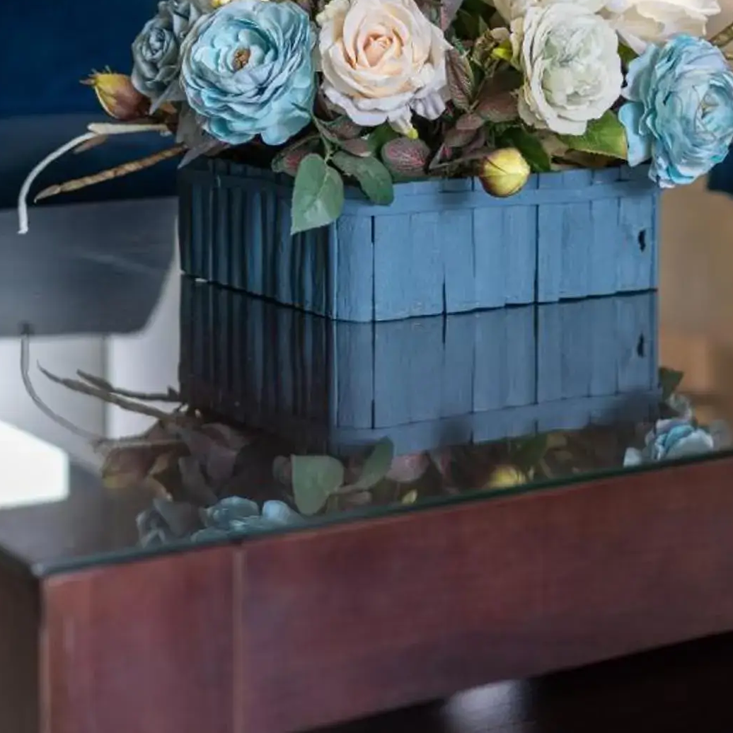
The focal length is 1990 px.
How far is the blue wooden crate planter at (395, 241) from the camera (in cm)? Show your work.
Opposite edges: (177, 238), (657, 250)
Actual size ~ 33.8 cm
Size in pixels = sqrt((657 - 177)**2 + (250 - 238)**2) = 480 px
Depth = focal length * actual size / size in pixels = 1990 * 33.8 / 480 = 140.1 cm
